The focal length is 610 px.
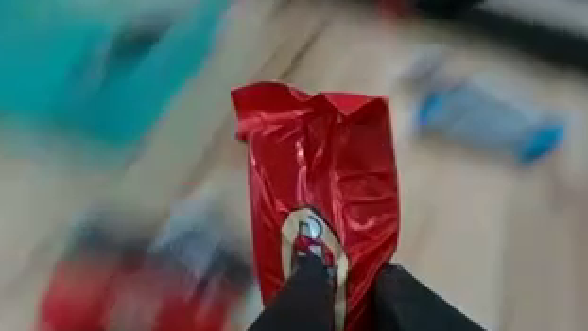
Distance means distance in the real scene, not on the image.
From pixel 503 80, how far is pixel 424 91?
91 millimetres

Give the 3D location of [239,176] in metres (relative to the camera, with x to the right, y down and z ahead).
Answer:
(-0.033, 0.007, 0.367)

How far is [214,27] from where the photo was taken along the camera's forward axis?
45.0 centimetres

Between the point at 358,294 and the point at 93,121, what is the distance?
28.5 centimetres

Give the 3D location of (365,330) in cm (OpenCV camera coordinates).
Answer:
(1.1, 2.4, 9.0)

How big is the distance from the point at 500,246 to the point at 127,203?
21.7cm

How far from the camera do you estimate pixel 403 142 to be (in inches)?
16.85

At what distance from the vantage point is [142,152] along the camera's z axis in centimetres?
36.8

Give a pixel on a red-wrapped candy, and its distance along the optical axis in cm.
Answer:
[320,188], 10.7 cm

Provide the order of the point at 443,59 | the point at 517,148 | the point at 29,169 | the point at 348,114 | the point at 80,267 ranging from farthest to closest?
the point at 443,59 > the point at 517,148 > the point at 29,169 > the point at 80,267 > the point at 348,114

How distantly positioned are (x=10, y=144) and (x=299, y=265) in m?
0.30

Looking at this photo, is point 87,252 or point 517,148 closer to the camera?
point 87,252

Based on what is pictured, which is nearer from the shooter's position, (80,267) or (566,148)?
(80,267)

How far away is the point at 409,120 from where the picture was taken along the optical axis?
451mm

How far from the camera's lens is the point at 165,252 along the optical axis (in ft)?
0.98

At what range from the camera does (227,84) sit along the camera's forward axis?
44.0cm

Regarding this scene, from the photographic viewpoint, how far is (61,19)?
18.10 inches

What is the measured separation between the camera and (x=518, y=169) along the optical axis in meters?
0.43
